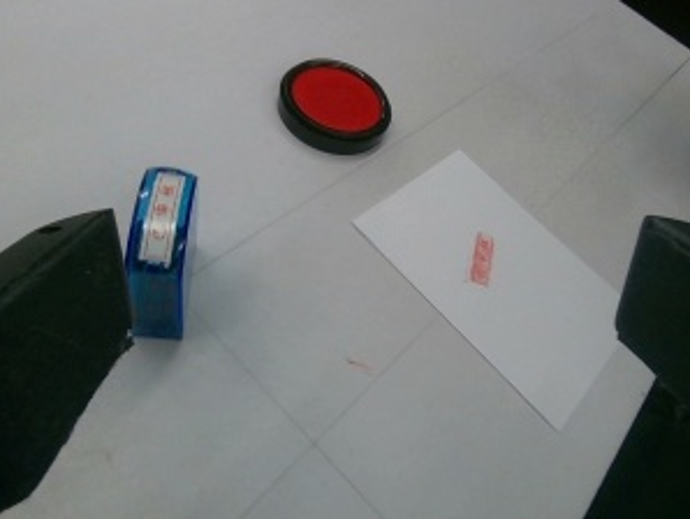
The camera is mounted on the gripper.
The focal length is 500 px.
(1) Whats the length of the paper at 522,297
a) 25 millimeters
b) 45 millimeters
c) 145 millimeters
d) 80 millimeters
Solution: c)
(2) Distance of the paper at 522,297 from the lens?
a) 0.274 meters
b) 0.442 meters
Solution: a)
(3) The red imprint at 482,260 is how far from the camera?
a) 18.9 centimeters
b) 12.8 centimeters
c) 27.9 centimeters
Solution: c)
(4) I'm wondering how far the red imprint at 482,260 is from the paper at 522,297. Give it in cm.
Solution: 2.9 centimeters
